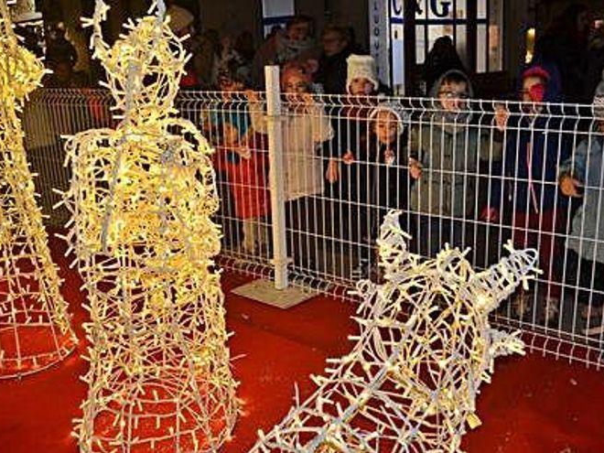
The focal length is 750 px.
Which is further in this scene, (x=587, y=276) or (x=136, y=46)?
(x=587, y=276)

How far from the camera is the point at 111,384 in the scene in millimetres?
2438

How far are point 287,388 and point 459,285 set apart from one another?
1.53 metres

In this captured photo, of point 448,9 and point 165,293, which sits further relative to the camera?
point 448,9

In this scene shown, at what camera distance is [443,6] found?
6890 mm

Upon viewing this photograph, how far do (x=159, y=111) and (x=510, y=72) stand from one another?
5787 mm

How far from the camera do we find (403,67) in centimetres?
692

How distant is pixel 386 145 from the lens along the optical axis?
343 centimetres

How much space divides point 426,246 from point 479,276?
6.67 feet

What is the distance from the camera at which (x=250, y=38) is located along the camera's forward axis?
5.67 meters

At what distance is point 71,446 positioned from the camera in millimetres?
2521

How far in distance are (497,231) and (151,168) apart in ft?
5.97

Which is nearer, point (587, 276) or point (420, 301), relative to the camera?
point (420, 301)

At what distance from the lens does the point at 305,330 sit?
3.37m

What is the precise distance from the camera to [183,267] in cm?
218

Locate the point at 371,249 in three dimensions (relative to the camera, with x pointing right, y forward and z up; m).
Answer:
(0.34, 3.70, -0.11)

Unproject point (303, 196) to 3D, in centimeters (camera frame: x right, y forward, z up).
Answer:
(1, 380, 15)

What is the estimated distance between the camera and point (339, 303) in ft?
12.0

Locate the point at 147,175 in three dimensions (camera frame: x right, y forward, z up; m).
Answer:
(-0.44, 2.13, 0.15)

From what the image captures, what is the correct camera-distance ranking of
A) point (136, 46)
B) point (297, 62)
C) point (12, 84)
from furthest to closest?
1. point (297, 62)
2. point (12, 84)
3. point (136, 46)

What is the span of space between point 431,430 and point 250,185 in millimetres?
1879

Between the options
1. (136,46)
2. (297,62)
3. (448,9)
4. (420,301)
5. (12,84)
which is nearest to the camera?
(420,301)

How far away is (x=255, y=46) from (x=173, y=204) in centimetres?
500
